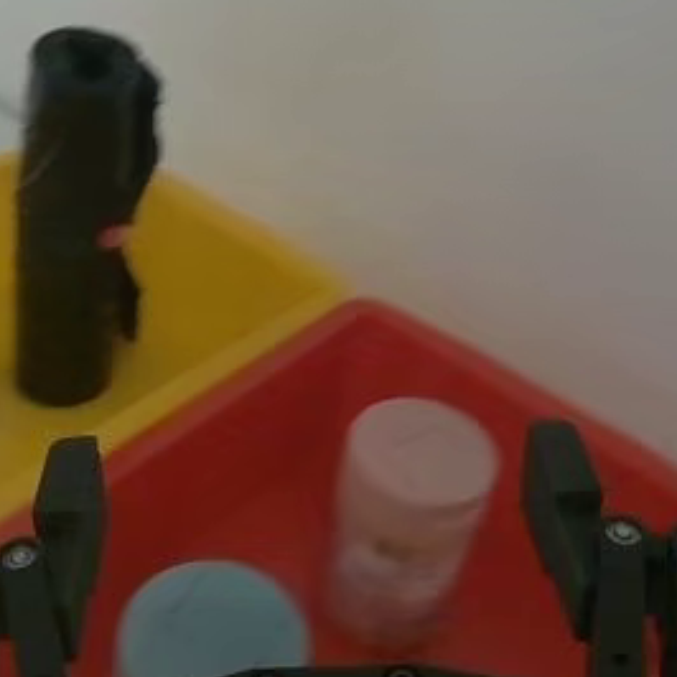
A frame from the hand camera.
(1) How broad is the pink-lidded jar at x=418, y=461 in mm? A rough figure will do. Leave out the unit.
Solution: 46
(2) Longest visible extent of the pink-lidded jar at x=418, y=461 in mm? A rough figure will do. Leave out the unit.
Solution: 88
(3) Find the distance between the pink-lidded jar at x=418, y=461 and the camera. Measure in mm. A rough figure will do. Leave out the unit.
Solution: 327
